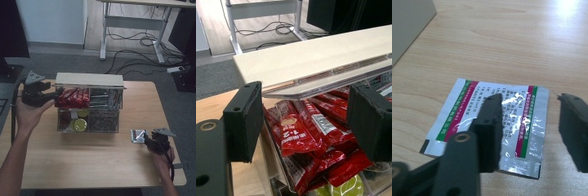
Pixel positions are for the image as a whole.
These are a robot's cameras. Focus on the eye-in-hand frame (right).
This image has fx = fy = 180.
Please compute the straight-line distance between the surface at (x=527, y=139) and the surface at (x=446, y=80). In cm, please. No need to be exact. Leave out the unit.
9
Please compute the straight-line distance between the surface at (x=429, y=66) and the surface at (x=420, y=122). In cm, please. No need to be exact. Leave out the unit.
6
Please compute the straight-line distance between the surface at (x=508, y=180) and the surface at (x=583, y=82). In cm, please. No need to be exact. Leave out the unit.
11
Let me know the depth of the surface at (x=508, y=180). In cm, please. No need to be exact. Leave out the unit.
11
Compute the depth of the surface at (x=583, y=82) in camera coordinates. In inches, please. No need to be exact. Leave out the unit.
6
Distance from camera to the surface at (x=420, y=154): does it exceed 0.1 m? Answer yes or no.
yes
